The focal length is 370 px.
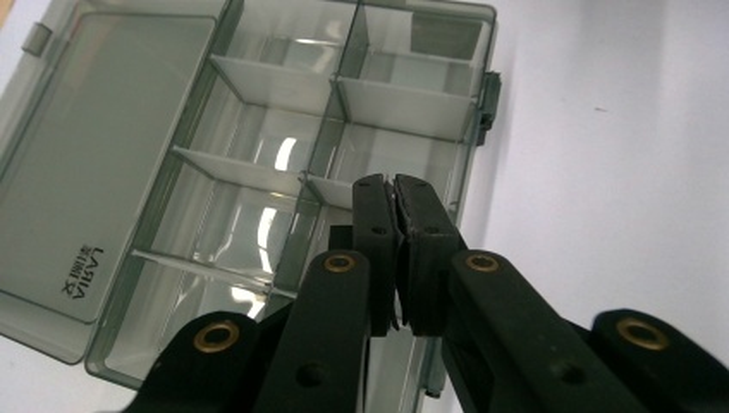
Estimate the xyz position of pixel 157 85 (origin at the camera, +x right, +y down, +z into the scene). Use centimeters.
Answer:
(-12.5, -7.3, 22.4)

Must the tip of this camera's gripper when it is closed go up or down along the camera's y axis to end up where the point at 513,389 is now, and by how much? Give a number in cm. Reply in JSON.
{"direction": "down", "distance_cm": 1.7}

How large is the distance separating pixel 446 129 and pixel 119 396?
0.209m

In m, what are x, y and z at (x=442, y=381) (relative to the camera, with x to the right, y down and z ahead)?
(0.030, 0.066, 0.142)

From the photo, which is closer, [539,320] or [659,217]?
[539,320]

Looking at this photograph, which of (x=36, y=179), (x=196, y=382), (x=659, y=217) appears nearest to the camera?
(x=196, y=382)

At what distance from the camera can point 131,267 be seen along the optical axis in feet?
0.515

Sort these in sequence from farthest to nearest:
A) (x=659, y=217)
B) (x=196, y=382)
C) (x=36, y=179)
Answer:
(x=36, y=179) > (x=659, y=217) > (x=196, y=382)

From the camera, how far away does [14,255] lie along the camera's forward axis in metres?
0.202

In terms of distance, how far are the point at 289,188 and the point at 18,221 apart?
16.2cm

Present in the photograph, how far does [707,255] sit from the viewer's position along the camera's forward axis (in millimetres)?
172

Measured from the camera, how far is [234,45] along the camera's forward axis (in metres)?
0.203

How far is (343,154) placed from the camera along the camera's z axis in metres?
0.201

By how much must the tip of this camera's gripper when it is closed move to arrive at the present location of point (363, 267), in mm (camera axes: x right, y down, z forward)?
(-10, 4, -42)

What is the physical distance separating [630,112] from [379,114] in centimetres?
13.1

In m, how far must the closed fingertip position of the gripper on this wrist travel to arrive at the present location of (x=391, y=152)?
0.093

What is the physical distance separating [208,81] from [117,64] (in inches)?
3.75

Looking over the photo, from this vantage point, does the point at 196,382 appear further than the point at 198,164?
No

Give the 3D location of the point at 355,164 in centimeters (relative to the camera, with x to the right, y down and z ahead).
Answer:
(-0.5, -2.3, 19.9)

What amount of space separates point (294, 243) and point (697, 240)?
0.613 feet

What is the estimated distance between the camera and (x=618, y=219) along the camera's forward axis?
7.07 inches

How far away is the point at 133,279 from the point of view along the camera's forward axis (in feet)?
0.523

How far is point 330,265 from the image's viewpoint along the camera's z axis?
72 millimetres

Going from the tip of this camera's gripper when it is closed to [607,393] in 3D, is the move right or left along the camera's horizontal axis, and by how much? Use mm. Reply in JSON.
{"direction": "right", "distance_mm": 20}

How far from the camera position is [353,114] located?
0.196 metres

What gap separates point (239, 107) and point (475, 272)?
0.609 ft

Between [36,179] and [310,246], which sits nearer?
[310,246]
